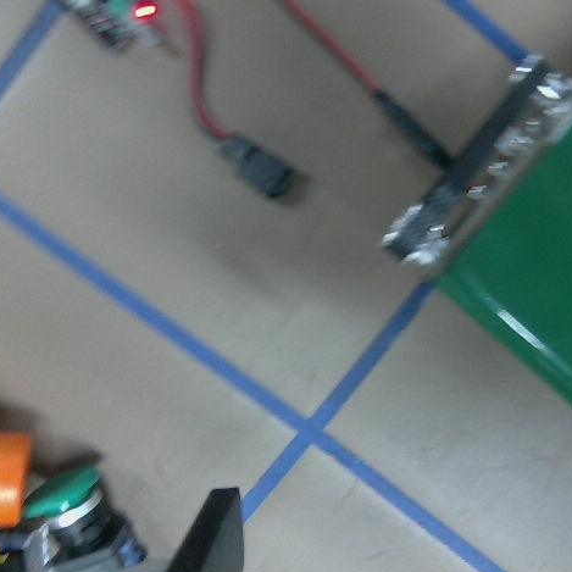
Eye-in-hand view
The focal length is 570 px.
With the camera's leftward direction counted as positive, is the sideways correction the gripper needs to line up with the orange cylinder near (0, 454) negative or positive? positive
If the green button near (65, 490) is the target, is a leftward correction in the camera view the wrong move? no
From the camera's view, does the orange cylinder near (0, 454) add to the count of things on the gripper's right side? no
